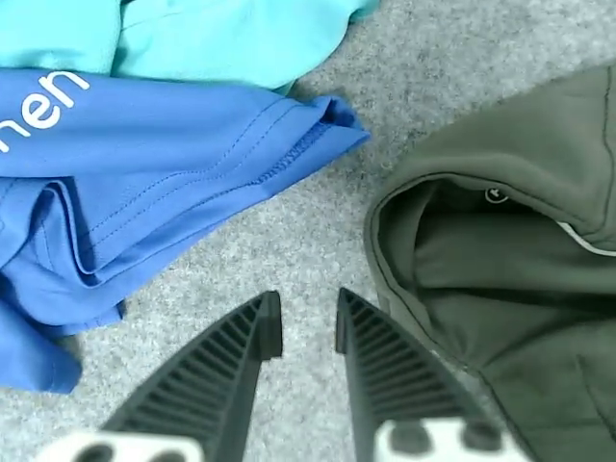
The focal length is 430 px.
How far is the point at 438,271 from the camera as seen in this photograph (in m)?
0.17

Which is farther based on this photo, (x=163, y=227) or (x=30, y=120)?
(x=163, y=227)

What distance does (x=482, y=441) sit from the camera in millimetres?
73

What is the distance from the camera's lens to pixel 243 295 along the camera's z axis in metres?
0.20

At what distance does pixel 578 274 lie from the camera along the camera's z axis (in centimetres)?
16.6

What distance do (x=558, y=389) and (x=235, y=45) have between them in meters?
0.17

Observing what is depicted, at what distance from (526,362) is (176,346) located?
14.8 cm

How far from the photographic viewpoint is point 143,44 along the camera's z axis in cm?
16.5

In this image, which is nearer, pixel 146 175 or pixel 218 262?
pixel 146 175

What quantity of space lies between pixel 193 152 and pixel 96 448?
11.3 cm

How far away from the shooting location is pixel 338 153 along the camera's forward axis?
0.18 metres

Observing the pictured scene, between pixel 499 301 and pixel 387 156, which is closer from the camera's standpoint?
pixel 499 301

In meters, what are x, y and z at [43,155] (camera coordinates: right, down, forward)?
(-0.093, -0.027, 0.155)

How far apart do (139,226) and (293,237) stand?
6.8cm

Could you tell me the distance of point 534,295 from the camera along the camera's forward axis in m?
0.17

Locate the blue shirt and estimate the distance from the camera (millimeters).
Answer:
(144,164), 162 millimeters

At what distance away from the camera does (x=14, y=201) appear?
0.534 ft

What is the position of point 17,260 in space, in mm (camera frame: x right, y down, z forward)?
(-122, 12, 184)

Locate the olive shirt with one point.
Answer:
(500, 280)
